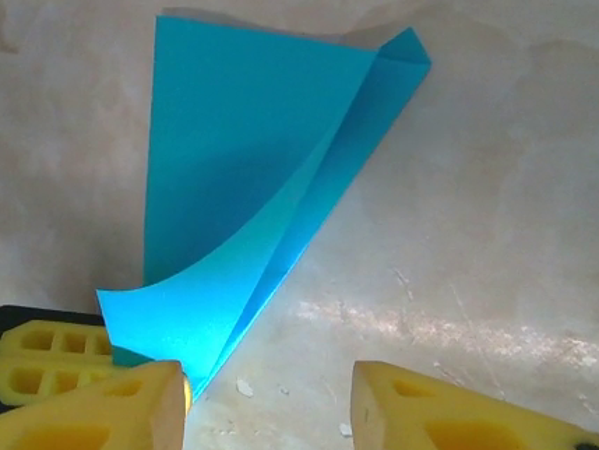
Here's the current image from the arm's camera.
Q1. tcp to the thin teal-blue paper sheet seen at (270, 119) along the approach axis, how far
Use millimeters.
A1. around 79 mm

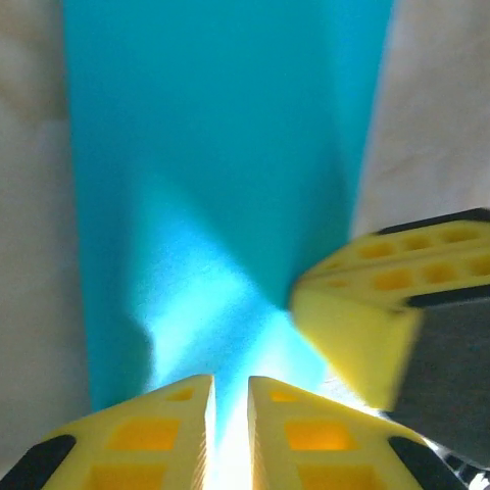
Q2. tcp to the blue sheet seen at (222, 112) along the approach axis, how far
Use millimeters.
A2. around 26 mm

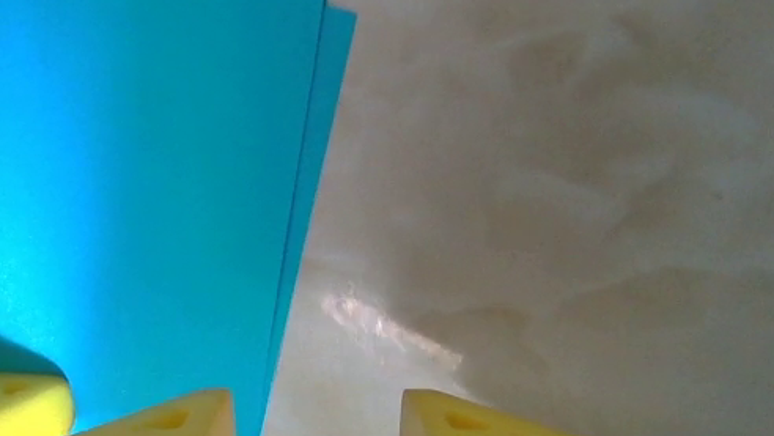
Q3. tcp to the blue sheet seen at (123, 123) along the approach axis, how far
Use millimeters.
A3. around 40 mm

